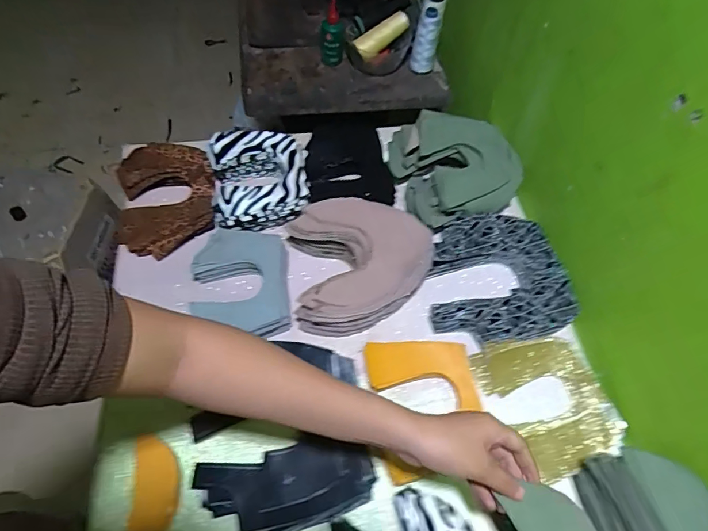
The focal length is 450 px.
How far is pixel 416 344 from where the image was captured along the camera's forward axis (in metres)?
0.57

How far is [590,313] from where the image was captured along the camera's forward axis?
0.58 m

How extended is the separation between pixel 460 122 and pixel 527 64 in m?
0.12

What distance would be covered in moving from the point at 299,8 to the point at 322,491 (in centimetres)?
90.2

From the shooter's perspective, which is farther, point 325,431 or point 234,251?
point 234,251

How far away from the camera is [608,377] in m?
0.55

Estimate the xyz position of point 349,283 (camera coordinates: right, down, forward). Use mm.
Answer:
(-6, 22, 570)

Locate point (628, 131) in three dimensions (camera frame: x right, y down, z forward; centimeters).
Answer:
(29.5, -14.4, 48.8)

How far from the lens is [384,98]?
84.9 cm

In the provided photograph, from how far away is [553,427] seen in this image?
54.3 centimetres

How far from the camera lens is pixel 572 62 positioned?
1.881 feet

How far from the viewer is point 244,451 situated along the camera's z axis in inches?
20.15

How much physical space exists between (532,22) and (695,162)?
343mm

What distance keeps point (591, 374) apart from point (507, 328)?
0.12 metres

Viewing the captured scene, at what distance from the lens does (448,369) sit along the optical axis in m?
0.56

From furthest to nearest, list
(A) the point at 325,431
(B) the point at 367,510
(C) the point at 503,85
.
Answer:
(C) the point at 503,85, (B) the point at 367,510, (A) the point at 325,431

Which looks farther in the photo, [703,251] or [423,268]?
[423,268]

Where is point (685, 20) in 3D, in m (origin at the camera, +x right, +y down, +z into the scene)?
(0.302, -0.223, 0.413)

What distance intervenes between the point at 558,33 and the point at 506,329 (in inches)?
15.33

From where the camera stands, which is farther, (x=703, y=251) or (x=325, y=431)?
(x=703, y=251)

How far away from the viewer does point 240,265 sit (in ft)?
1.99

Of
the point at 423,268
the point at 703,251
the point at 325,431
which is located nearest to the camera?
the point at 325,431

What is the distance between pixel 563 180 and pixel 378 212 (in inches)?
9.92
